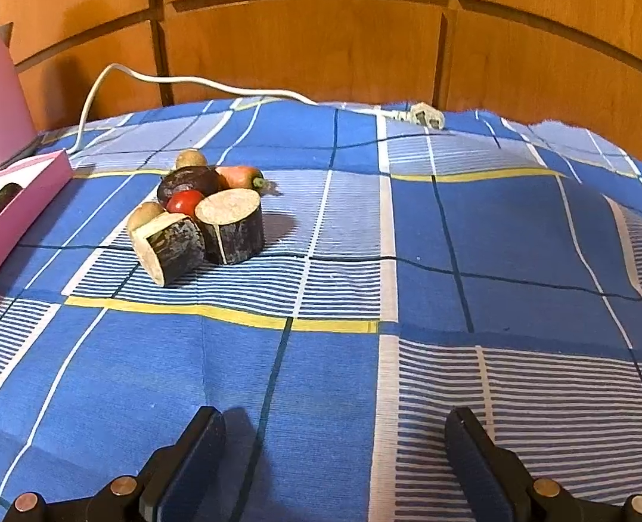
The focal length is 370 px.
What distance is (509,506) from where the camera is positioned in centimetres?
5.7

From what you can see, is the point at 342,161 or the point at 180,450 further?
the point at 342,161

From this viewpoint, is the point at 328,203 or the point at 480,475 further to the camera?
the point at 328,203

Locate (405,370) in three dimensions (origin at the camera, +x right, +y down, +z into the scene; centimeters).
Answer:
(3.1, 4.0, 13.0)

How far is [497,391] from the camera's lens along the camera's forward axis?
0.121 metres

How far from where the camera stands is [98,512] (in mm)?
53

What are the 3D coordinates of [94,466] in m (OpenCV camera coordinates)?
(-0.080, 0.067, 0.094)

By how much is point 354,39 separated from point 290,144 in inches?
8.46

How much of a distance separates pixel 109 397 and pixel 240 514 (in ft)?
0.229

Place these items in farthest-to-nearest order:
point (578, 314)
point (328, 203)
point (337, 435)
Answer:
point (328, 203) > point (578, 314) > point (337, 435)

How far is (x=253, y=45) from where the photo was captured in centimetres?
42.6

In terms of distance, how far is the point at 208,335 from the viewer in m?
0.145

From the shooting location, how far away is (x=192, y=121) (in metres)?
0.396

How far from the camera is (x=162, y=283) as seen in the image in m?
0.164

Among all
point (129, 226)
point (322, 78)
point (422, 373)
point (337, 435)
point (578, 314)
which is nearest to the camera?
point (337, 435)

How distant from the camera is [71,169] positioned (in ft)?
0.960

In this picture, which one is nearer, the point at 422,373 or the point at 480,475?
the point at 480,475

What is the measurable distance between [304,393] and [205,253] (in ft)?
0.313

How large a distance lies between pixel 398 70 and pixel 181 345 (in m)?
0.433

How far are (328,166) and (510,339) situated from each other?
19.1 centimetres

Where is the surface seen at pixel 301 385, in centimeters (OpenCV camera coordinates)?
(-0.7, 4.4, 12.5)

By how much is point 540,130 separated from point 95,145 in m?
0.561

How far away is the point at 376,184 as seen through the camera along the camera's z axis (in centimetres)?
25.5
